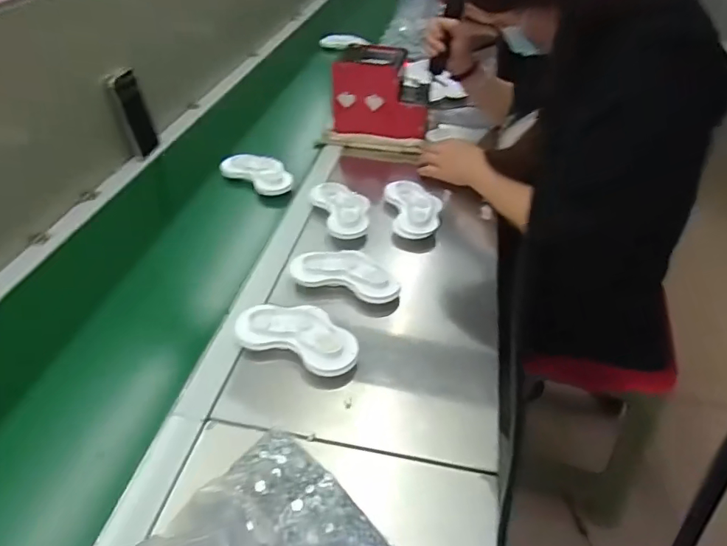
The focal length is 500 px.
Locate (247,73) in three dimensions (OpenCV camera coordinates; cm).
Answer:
(-29.7, -51.0, 128.1)

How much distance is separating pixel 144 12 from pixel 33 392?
0.944 metres

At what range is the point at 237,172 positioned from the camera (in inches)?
35.10

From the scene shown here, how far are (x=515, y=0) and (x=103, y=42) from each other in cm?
87.2

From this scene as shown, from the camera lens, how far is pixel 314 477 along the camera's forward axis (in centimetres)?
45.0

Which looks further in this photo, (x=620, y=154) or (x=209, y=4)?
(x=209, y=4)

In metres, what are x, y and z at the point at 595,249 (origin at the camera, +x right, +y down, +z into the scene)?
(0.494, -0.051, 1.066)

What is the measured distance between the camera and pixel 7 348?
66.3cm

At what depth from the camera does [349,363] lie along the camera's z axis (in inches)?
21.89

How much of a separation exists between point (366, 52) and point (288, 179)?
1.098 ft

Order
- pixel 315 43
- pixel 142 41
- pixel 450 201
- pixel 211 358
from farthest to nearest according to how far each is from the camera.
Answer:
pixel 315 43, pixel 142 41, pixel 450 201, pixel 211 358

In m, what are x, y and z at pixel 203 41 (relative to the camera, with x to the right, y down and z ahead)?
(-0.430, -0.620, 1.344)

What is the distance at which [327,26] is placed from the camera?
246.1cm

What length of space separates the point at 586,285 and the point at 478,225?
0.444 m

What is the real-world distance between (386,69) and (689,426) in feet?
6.328

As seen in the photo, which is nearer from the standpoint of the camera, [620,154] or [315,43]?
[620,154]

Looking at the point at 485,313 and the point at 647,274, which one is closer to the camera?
the point at 485,313

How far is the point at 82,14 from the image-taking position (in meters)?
1.038

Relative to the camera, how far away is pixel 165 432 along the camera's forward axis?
517 millimetres

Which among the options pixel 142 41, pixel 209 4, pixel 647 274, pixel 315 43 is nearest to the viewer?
pixel 647 274

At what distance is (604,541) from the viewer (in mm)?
1114

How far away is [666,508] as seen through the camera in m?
1.103

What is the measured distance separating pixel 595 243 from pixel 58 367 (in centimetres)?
99.5
